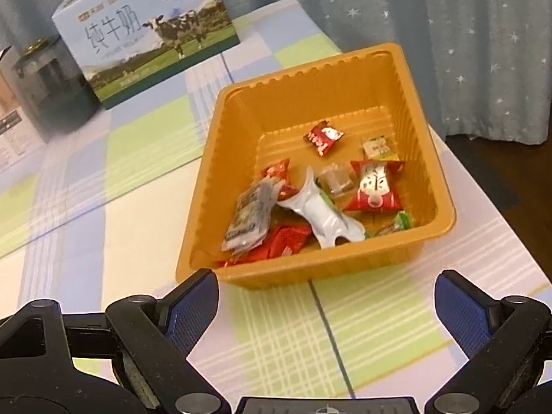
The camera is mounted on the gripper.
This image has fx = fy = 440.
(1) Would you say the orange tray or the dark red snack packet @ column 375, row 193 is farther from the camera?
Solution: orange tray
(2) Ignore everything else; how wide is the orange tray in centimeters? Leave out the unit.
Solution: 21.3
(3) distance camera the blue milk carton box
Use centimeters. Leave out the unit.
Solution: 65.7
